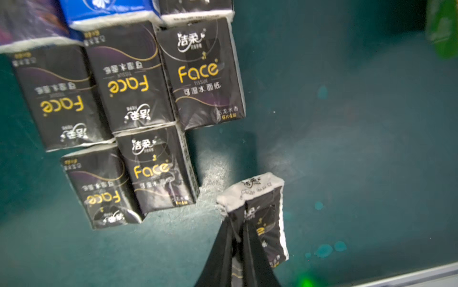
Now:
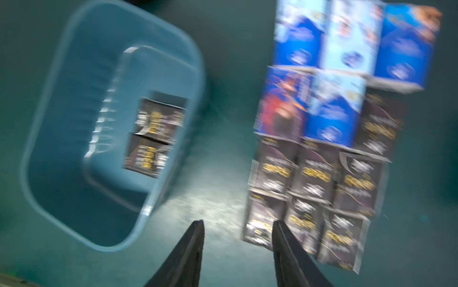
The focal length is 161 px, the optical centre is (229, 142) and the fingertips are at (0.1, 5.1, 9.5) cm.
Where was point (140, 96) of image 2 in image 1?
out of view
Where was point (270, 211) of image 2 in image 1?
[98, 173]
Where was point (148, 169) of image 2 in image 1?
out of view
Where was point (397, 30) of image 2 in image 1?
out of view
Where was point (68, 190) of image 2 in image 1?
out of view
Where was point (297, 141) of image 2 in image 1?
[68, 37]
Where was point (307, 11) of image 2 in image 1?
out of view
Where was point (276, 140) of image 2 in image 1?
[31, 50]
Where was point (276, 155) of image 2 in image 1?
[48, 79]
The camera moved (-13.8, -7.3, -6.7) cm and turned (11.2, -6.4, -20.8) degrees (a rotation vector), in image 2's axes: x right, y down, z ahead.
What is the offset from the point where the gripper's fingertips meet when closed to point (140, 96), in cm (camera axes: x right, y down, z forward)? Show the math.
Match in image 1: out of view, so can't triangulate
Depth ≈ 24.3 cm
Right of the camera ≈ -13.5 cm
Down from the camera ≈ -6.5 cm
Offset = (right, down, depth) − fingertips = (-13.5, -6.5, 24.3) − (0.1, 5.1, 9.5) = (-13.6, -11.6, 14.8) cm
Between the fingers? no
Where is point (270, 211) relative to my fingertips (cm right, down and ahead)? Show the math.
Match in image 1: (98, 173)
Lens distortion: small
With the camera's turn undone = (98, 173) rotated by (-11.2, 6.4, 20.8) degrees = (115, 158)
Parallax in x = 115 − 270 = -155 px
Pixels from centre = 115 − 229 = -114 px
Depth = (focal length × move right − pixels from centre × move ahead) / parallax = (161 × (-13.8) − (-114) × (-6.7)) / (-155) = (-2221.8 − 763.8) / (-155) = -2985.6 / (-155) = 19.3 cm
Right of the camera ≈ 4.8 cm
Down from the camera ≈ 7.7 cm
Offset = (right, down, depth) − fingertips = (4.8, 7.7, 19.3) − (0.1, 5.1, 9.5) = (4.7, 2.6, 9.8) cm
Between the fingers? no
